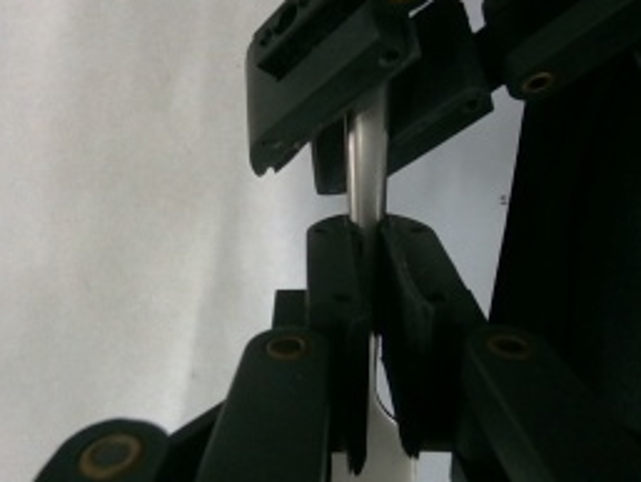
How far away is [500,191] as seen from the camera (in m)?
0.17

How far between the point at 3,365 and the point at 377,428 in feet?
0.36

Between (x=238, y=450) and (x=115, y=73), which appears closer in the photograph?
(x=238, y=450)

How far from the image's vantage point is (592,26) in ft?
0.29

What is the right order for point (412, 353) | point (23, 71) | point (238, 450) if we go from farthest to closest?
point (23, 71) → point (412, 353) → point (238, 450)

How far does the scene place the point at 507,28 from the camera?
0.10 meters

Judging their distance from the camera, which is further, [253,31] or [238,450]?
[253,31]

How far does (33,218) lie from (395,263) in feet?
0.36

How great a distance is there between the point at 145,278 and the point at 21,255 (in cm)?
3.3

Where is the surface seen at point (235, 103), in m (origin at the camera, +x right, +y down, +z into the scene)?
(-0.024, -0.038, 0.150)

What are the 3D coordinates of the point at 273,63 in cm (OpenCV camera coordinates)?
(-0.8, -2.8, 8.6)

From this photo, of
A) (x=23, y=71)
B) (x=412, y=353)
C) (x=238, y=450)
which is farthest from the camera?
(x=23, y=71)

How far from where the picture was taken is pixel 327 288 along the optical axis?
74 millimetres

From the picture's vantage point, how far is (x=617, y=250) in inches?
8.26

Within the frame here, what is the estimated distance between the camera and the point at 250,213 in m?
0.15

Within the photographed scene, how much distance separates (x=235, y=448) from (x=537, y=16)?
0.09 m

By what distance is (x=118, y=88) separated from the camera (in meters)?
0.14

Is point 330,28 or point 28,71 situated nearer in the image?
point 330,28

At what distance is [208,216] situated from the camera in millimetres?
153

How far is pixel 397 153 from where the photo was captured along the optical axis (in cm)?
9.7

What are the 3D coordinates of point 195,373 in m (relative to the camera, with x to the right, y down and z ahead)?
(-0.036, 0.038, 0.158)

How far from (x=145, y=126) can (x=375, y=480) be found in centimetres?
10.6

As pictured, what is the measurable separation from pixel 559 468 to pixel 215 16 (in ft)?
0.45
